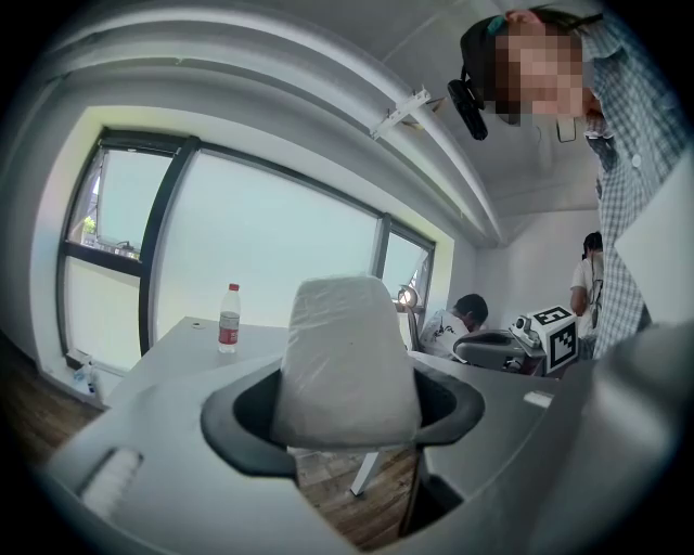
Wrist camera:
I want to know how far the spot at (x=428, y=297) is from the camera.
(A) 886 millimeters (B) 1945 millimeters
(B)
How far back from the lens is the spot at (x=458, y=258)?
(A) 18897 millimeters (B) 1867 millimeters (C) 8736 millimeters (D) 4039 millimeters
(B)
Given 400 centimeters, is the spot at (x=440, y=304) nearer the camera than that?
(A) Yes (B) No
(A)
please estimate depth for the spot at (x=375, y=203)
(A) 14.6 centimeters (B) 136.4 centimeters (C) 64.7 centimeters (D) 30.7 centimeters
(B)
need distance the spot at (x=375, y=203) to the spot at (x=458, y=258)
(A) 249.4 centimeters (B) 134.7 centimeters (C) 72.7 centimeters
(B)
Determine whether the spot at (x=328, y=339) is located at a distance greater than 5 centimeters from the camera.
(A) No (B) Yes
(B)
